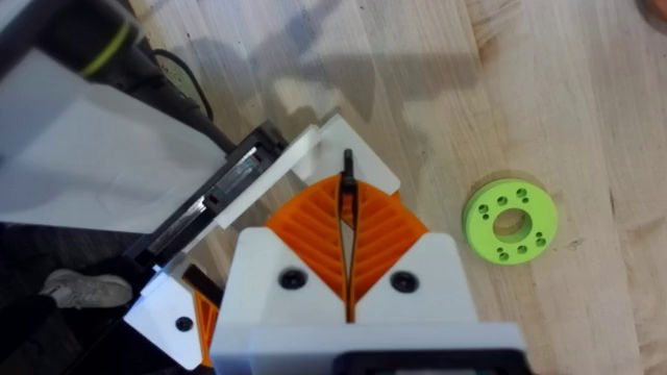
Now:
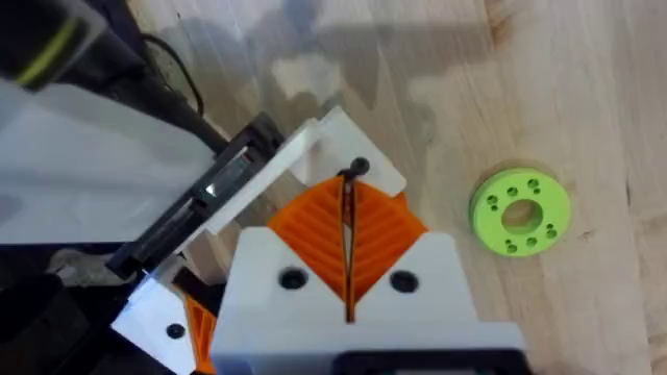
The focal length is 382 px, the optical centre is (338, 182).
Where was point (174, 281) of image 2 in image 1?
[184, 276]
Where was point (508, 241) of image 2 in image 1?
[499, 249]
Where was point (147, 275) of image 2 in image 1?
[159, 269]
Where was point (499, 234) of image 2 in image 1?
[491, 243]
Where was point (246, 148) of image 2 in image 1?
[255, 148]
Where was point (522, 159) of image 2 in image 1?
[511, 170]
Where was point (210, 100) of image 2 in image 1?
[216, 112]
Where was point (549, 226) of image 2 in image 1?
[539, 234]
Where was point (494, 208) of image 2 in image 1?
[485, 217]
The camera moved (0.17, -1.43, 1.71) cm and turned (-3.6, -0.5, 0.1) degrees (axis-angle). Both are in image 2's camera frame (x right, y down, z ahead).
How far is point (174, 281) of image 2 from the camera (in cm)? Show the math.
Match in image 1: (184, 276)
Lens distortion: small
Without the rotation = (184, 276) rotated by (3.6, 0.5, -0.1) degrees = (190, 251)
Shift in y = 251 - 281 = -30 px
Pixels from centre = 251 - 182 = 69 px
Depth = (focal length * move down - pixels from centre * move ahead) / shift = (382 * (-1.43) - 69 * 1.71) / (-30) = (-546.26 - 117.99) / (-30) = -664.25 / (-30) = 22.1 cm
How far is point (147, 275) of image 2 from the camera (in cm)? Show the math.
Match in image 1: (159, 269)
Lens distortion: small
Without the rotation = (159, 269) rotated by (3.6, 0.5, -0.1) degrees = (165, 244)
Shift in y = 244 - 275 = -31 px
Pixels from centre = 244 - 182 = 62 px
Depth = (focal length * move down - pixels from centre * move ahead) / shift = (382 * (-1.43) - 62 * 1.71) / (-31) = (-546.26 - 106.02) / (-31) = -652.28 / (-31) = 21.0 cm
